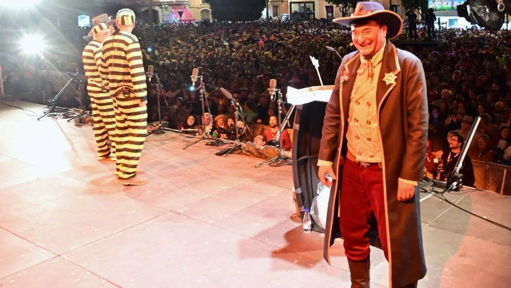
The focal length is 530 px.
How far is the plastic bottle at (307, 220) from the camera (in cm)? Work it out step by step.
Edge pixels: (307, 208), (307, 232)
True span ≈ 18.4 cm
Span in pixels = 232 − 208 = 24 px
Depth = focal length × true span / span in pixels = 530 × 18.4 / 24 = 406.3 cm
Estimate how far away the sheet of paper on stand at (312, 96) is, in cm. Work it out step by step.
Edge pixels: (285, 96), (331, 94)
True span ≈ 34.4 cm
Span in pixels = √((331 − 285)² + (96 − 94)²) = 46 px
Depth = focal length × true span / span in pixels = 530 × 34.4 / 46 = 396.3 cm
